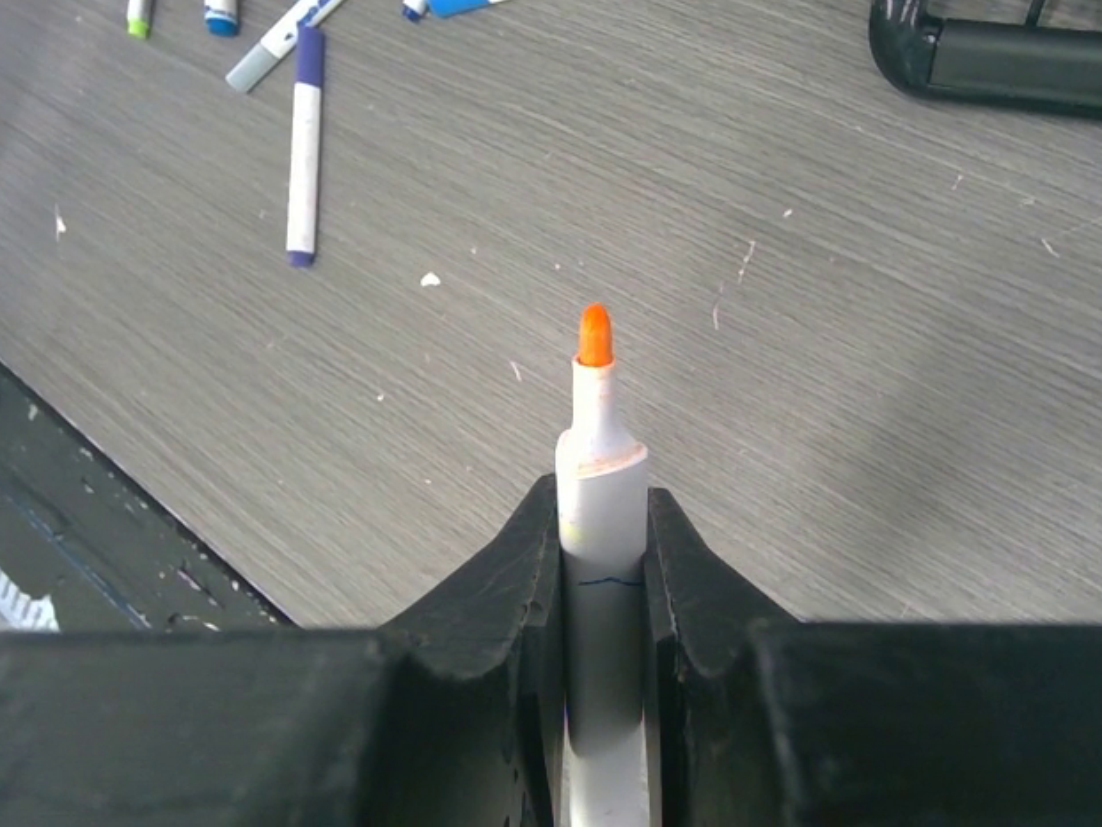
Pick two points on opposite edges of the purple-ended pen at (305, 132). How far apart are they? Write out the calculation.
True size ≈ 12.3 cm
Opposite edges: (299, 267), (311, 27)
Size in pixels = √((311 − 299)² + (267 − 27)²) = 240 px
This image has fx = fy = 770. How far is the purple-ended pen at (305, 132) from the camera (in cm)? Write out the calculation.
Depth = focal length × true size / size in pixels = 770 × 12.3 / 240 = 39.5 cm
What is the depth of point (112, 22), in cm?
45.7
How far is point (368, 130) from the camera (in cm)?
38.5
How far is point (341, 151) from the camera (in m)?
0.39
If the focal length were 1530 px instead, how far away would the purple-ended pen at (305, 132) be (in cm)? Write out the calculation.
Depth = focal length × true size / size in pixels = 1530 × 12.3 / 240 = 78.4 cm
